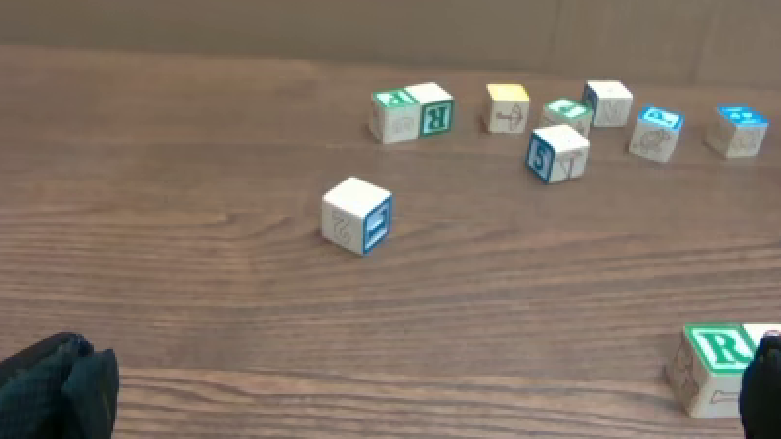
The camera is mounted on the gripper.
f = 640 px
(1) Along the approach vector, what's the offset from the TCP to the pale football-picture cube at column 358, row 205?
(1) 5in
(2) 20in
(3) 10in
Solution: 3
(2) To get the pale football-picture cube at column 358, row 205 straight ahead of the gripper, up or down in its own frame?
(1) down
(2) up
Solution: 1
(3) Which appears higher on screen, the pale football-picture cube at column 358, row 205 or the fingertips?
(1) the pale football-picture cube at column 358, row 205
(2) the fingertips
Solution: 1
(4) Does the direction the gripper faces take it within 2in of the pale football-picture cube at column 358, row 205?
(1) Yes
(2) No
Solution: 2
